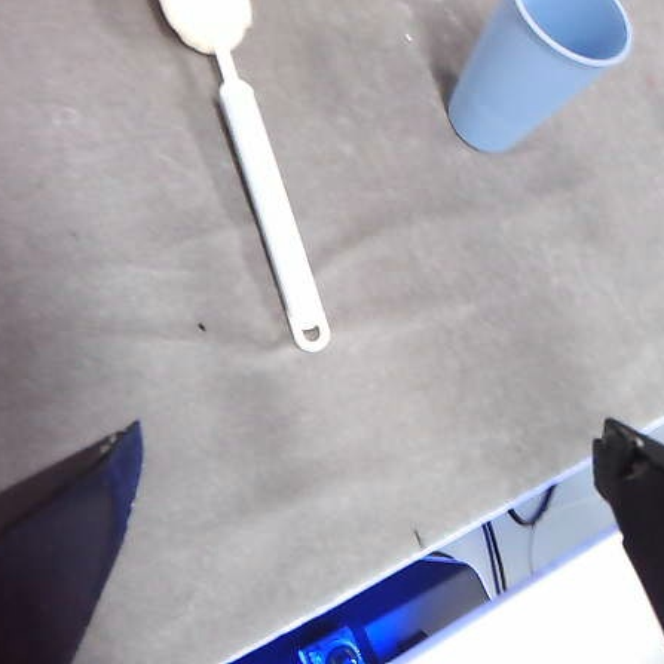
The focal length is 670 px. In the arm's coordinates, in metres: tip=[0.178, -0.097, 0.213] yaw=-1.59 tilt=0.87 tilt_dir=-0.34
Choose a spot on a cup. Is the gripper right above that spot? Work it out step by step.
Cup: pixel (511, 77)
Where the gripper would land: (215, 557)
Gap right in the picture ≈ 0.145 m
Gap up in the picture ≈ 0.276 m
Picture right, in the arm's axes = (cos(yaw), sin(yaw)) = (cos(-1.59), sin(-1.59)) = (-0.019, -1.000)
Picture up, in the arm's axes = (-sin(yaw), cos(yaw)) = (1.000, -0.019)
Move = gap right × picture right + gap up × picture up = 0.145 × (-0.019, -1.000) + 0.276 × (1.000, -0.019) = (0.273, -0.150) m
New position = tip + move = (0.178, -0.097) + (0.273, -0.150) = (0.451, -0.247) m
Length of the move = √(0.273² + (-0.150)²) = 0.311 m
Lined up (within 0.02 m)? 0.311 ≥ 0.02, so no
